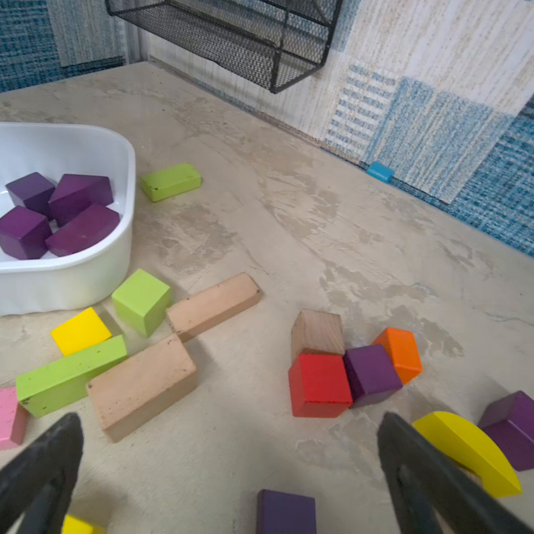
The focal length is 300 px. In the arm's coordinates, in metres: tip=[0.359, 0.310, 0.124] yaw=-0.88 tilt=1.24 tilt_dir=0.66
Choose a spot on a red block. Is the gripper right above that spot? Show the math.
Red block: pixel (321, 394)
Spot straight below the gripper: (211, 501)
Gap right in the picture ≈ 0.064 m
Gap up in the picture ≈ 0.049 m
Picture right, in the arm's axes = (cos(yaw), sin(yaw)) = (cos(-0.88), sin(-0.88)) = (0.637, -0.771)
Picture up, in the arm's axes = (-sin(yaw), cos(yaw)) = (0.771, 0.637)
Move = gap right × picture right + gap up × picture up = 0.064 × (0.637, -0.771) + 0.049 × (0.771, 0.637) = (0.079, -0.018) m
Goal = tip + move = (0.359, 0.310) + (0.079, -0.018) = (0.438, 0.292) m
Length of the move = √(0.079² + (-0.018)²) = 0.081 m
Lined up (within 0.02 m)? 0.081 ≥ 0.02, so no
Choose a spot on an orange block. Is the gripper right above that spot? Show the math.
Orange block: pixel (398, 340)
Spot straight below the gripper: (211, 501)
Gap right in the picture ≈ 0.129 m
Gap up in the picture ≈ 0.088 m
Picture right, in the arm's axes = (cos(yaw), sin(yaw)) = (cos(-0.88), sin(-0.88)) = (0.637, -0.771)
Picture up, in the arm's axes = (-sin(yaw), cos(yaw)) = (0.771, 0.637)
Move = gap right × picture right + gap up × picture up = 0.129 × (0.637, -0.771) + 0.088 × (0.771, 0.637) = (0.150, -0.043) m
Goal = tip + move = (0.359, 0.310) + (0.150, -0.043) = (0.509, 0.267) m
Length of the move = √(0.150² + (-0.043)²) = 0.156 m
Lined up (within 0.02 m)? 0.156 ≥ 0.02, so no
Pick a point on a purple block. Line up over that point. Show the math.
Purple block: pixel (285, 510)
Spot straight below the gripper: (211, 501)
Gap right in the picture ≈ 0.039 m
Gap up in the picture ≈ -0.005 m
Picture right, in the arm's axes = (cos(yaw), sin(yaw)) = (cos(-0.88), sin(-0.88)) = (0.637, -0.771)
Picture up, in the arm's axes = (-sin(yaw), cos(yaw)) = (0.771, 0.637)
Move = gap right × picture right + gap up × picture up = 0.039 × (0.637, -0.771) + (-0.005) × (0.771, 0.637) = (0.021, -0.033) m
Goal = tip + move = (0.359, 0.310) + (0.021, -0.033) = (0.380, 0.277) m
Length of the move = √(0.021² + (-0.033)²) = 0.039 m
Lined up before moving (within 0.02 m)? 0.039 ≥ 0.02, so no
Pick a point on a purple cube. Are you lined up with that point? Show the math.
Purple cube: pixel (522, 427)
Spot straight below the gripper: (211, 501)
Gap right in the picture ≈ 0.193 m
Gap up in the picture ≈ 0.037 m
Picture right, in the arm's axes = (cos(yaw), sin(yaw)) = (cos(-0.88), sin(-0.88)) = (0.637, -0.771)
Picture up, in the arm's axes = (-sin(yaw), cos(yaw)) = (0.771, 0.637)
Move = gap right × picture right + gap up × picture up = 0.193 × (0.637, -0.771) + 0.037 × (0.771, 0.637) = (0.151, -0.125) m
Goal = tip + move = (0.359, 0.310) + (0.151, -0.125) = (0.510, 0.185) m
Length of the move = √(0.151² + (-0.125)²) = 0.196 m
Lined up (within 0.02 m)? 0.196 ≥ 0.02, so no
